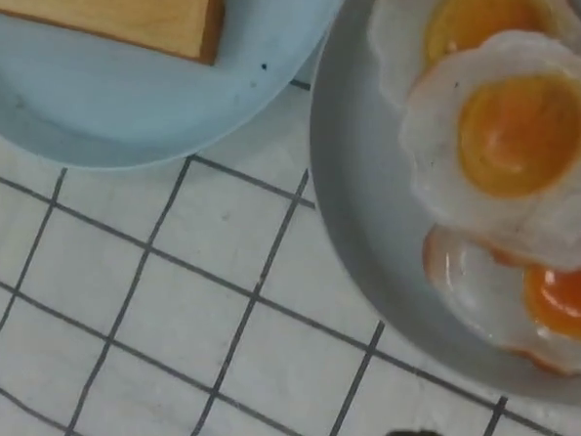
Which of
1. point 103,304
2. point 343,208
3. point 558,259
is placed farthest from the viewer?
point 103,304

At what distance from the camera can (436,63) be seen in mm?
316

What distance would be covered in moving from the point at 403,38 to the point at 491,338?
0.11 meters

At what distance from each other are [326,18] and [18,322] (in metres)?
0.17

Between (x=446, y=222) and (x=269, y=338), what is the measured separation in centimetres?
7.9

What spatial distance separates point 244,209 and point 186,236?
25 mm

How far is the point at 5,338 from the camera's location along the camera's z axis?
0.36m

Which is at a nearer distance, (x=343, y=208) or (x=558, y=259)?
(x=558, y=259)

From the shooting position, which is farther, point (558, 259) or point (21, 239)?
point (21, 239)

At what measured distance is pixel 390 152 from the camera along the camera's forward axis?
331 millimetres

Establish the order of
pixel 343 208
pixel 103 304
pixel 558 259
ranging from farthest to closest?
pixel 103 304 → pixel 343 208 → pixel 558 259

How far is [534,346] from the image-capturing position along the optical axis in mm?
308

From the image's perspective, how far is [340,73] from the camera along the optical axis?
0.33 meters

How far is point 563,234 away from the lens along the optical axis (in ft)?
0.98

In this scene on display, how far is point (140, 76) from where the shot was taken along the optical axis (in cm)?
36.2

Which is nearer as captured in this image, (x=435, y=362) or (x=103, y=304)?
(x=435, y=362)

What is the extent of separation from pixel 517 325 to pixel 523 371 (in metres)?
0.02

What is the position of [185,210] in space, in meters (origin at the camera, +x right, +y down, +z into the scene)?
(-0.042, -0.003, 0.349)

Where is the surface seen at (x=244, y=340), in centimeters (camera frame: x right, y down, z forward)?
(-1.7, 4.7, 33.6)

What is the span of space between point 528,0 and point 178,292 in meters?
0.17

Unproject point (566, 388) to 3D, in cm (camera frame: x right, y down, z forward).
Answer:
(9.1, 5.7, 30.1)

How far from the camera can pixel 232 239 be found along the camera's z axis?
0.34 metres

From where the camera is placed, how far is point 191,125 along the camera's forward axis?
35.4cm
